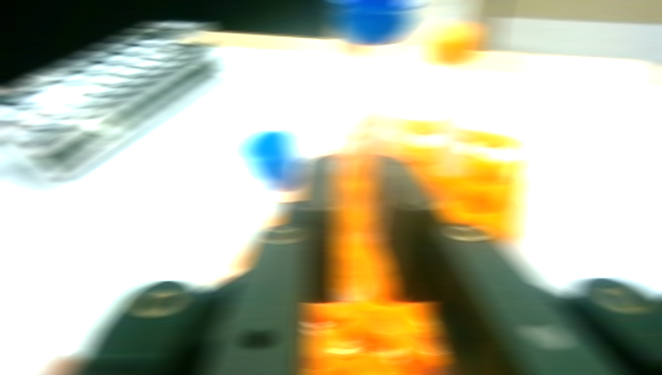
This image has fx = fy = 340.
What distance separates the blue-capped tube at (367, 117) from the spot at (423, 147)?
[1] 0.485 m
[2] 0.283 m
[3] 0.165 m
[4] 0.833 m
3
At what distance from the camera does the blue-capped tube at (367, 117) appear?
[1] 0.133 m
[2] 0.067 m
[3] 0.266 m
2
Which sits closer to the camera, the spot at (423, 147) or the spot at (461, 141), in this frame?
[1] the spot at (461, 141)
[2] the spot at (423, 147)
1
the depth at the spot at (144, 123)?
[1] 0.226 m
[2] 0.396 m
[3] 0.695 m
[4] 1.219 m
2
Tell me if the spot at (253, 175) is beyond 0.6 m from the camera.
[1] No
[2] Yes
1
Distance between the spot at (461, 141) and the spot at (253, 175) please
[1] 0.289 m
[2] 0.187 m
2
